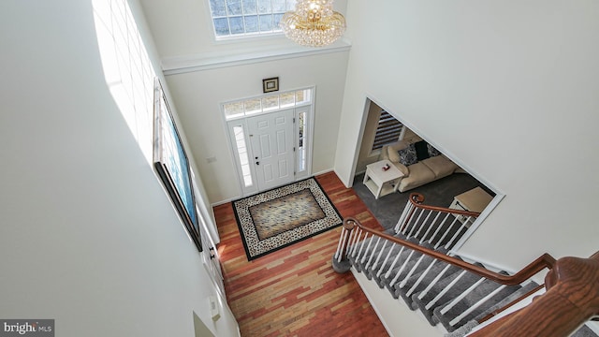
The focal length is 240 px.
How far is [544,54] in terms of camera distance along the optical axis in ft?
5.85

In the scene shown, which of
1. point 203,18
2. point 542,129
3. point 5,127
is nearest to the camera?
point 5,127

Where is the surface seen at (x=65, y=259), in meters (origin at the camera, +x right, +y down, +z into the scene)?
(-0.52, 0.20, 0.54)

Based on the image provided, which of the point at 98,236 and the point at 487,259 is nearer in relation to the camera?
the point at 98,236

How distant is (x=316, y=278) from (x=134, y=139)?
3.15 meters

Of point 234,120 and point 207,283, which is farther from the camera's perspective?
point 234,120

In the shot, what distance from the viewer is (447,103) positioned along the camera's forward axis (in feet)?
8.42

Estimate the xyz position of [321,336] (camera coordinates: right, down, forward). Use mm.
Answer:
(275, 2104, 3062)

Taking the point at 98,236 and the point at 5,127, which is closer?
the point at 5,127

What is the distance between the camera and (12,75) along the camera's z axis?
1.67 ft

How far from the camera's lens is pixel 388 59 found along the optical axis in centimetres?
316

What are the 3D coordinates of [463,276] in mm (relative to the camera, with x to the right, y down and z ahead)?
(1720, 1132, 2561)

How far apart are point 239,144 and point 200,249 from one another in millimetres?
2210

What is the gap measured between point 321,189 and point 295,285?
202cm

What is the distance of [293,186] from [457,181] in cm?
354

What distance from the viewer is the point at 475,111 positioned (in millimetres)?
2328

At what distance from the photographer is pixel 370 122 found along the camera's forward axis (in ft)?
15.4

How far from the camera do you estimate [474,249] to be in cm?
271

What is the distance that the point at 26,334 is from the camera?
0.39m

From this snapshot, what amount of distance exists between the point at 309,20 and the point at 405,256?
2.97m

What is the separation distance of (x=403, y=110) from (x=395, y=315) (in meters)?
2.49

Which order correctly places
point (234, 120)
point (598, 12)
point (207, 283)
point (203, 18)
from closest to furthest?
1. point (598, 12)
2. point (207, 283)
3. point (203, 18)
4. point (234, 120)

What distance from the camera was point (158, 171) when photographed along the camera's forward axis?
4.84 feet
